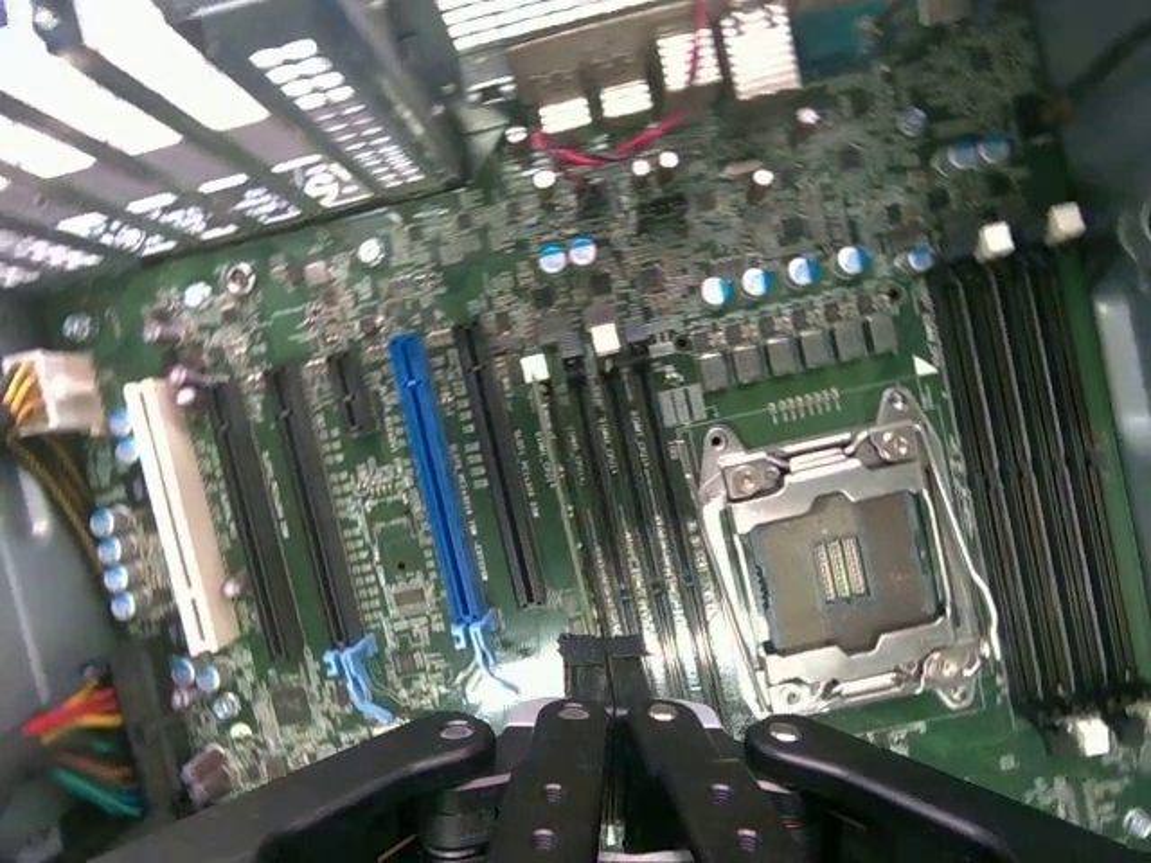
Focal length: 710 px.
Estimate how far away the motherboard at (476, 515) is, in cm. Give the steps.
Real size: about 31.9 cm
Edge pixels: (105, 580), (1108, 407)
Size in the image = sqrt((1108 - 105)^2 + (580 - 407)^2) = 1018 px
Distance from the camera = focal length * real size / size in the image = 710 * 31.9 / 1018 = 22.2 cm
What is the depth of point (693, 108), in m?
0.205
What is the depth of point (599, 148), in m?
0.218
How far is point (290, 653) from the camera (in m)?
0.226
